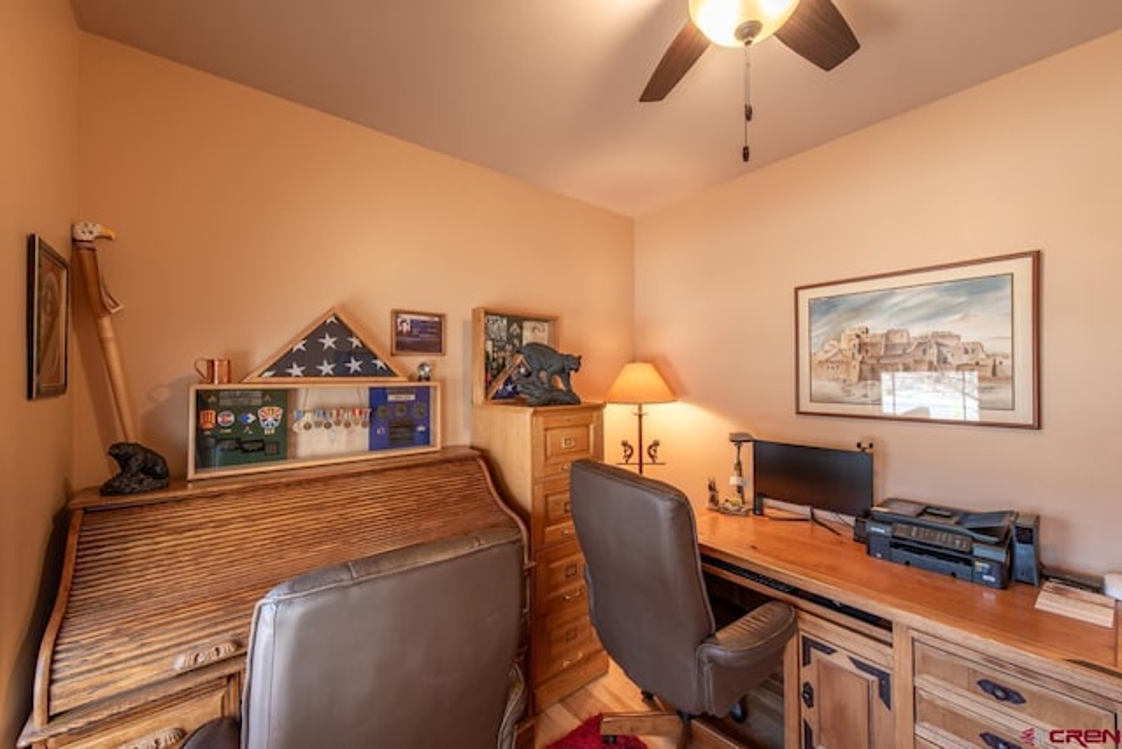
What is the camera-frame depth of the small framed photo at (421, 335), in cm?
221.9
